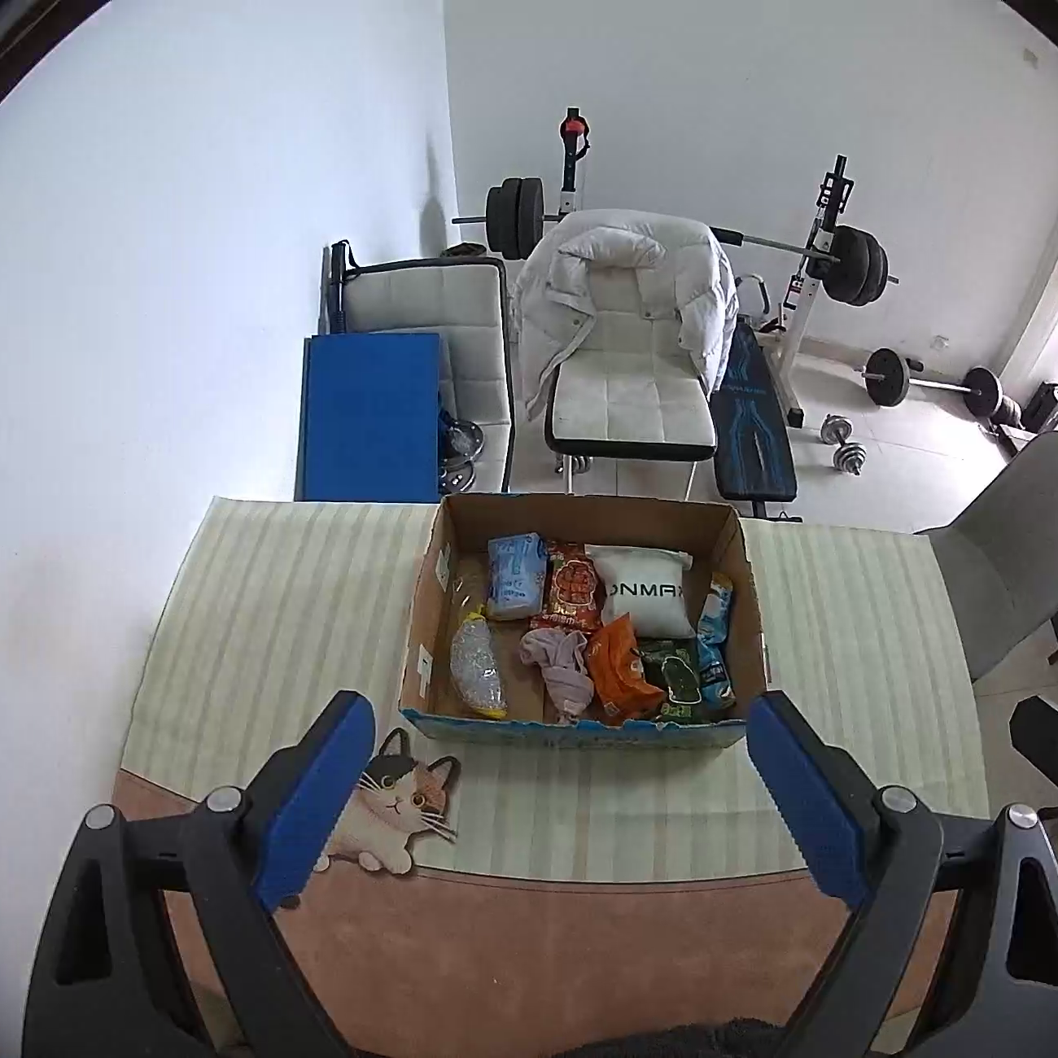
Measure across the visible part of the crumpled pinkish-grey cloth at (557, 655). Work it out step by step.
Physical size ≈ 9.5 cm
Edge pixels: (540, 628), (589, 704)
Size in the image = √((589 - 540)² + (704 - 628)²) = 90 px
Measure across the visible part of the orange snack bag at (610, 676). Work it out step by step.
Physical size ≈ 5.4 cm
Edge pixels: (593, 684), (642, 663)
Size in the image = √((642 - 593)² + (684 - 663)²) = 53 px
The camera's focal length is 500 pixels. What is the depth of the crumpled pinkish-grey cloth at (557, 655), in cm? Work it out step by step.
Distance from the camera = focal length × physical size / size in the image = 500 × 9.5 / 90 = 52.8 cm
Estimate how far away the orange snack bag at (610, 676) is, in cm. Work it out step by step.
Distance from the camera = focal length × physical size / size in the image = 500 × 5.4 / 53 = 50.9 cm
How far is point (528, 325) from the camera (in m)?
1.334
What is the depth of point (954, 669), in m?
0.538
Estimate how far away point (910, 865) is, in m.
0.051
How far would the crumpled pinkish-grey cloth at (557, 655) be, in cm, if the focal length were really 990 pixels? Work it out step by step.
Distance from the camera = focal length × physical size / size in the image = 990 × 9.5 / 90 = 104.5 cm
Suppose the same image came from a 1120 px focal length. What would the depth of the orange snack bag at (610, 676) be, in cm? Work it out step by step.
Distance from the camera = focal length × physical size / size in the image = 1120 × 5.4 / 53 = 114.1 cm
